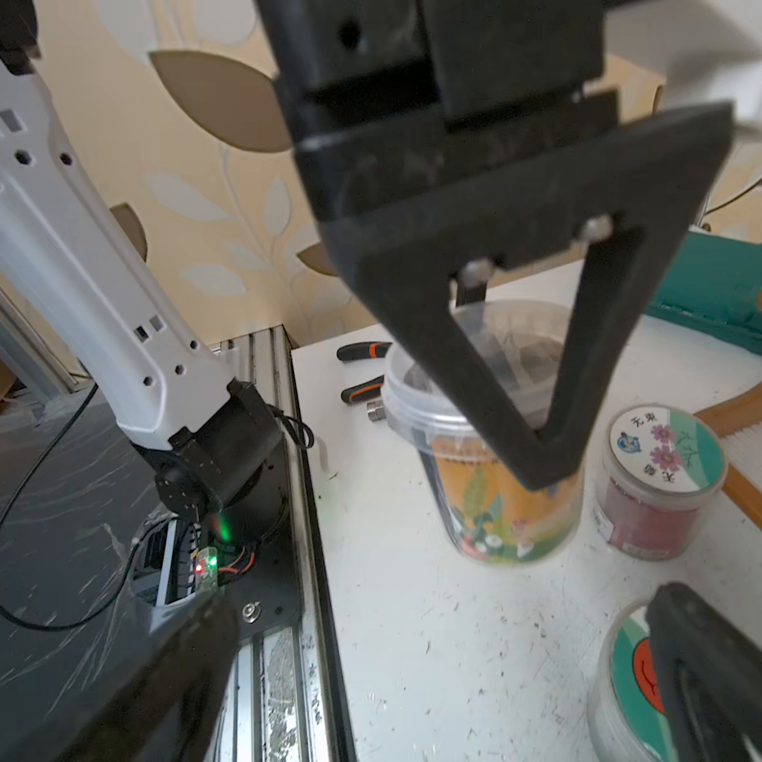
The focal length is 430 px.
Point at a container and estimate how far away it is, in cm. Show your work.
Position in the image: (662, 453)
Endpoints: (626, 552), (683, 412)
Size in the image = √((683 - 626)² + (552 - 412)²) = 151 px
Physical size ≈ 11.2 cm
Distance = focal length × physical size / size in the image = 430 × 11.2 / 151 = 31.9 cm
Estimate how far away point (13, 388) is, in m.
0.60
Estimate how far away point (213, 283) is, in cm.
58.3
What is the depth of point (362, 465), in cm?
44.0
